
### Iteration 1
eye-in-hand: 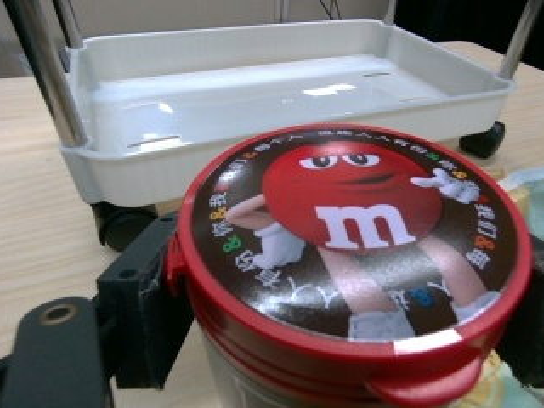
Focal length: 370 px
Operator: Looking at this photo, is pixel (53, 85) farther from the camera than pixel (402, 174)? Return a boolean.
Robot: True
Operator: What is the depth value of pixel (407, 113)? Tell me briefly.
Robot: About 244 mm from the camera.

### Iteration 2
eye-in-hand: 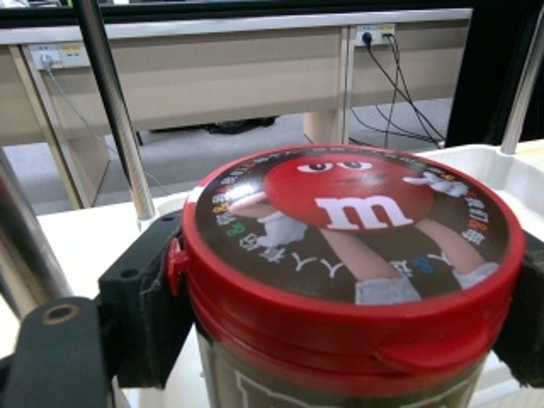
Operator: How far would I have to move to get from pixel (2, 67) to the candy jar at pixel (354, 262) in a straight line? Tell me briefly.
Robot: Estimated: 1522 mm.
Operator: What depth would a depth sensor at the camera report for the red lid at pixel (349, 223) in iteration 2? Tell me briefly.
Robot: Looks like 72 mm.

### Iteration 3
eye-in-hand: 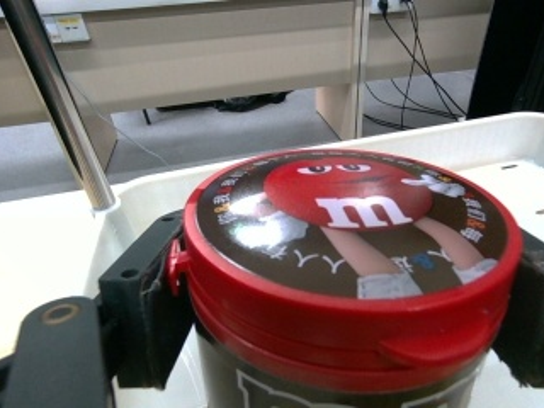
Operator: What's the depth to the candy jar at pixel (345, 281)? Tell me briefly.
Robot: Approximately 57 mm.
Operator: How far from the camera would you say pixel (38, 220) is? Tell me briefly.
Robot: 330 mm from the camera.
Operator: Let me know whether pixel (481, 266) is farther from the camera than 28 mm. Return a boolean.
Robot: True
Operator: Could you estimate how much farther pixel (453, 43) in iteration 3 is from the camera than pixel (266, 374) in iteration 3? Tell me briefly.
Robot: My estimate is 1649 mm.
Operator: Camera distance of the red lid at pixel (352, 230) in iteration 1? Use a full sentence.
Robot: The red lid at pixel (352, 230) in iteration 1 sits about 70 mm away.
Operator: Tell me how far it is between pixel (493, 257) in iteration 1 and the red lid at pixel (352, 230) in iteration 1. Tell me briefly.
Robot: About 26 mm.
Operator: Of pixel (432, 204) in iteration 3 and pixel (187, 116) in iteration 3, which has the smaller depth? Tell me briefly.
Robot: Pixel (432, 204) in iteration 3, it seems.
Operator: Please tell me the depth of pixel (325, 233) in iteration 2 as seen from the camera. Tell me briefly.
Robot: 69 mm or so.
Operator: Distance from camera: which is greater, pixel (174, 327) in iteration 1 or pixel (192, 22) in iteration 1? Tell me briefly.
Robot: It would be pixel (192, 22) in iteration 1.
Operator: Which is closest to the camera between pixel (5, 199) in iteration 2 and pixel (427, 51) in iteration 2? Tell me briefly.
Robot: Pixel (5, 199) in iteration 2 is closer to the camera.
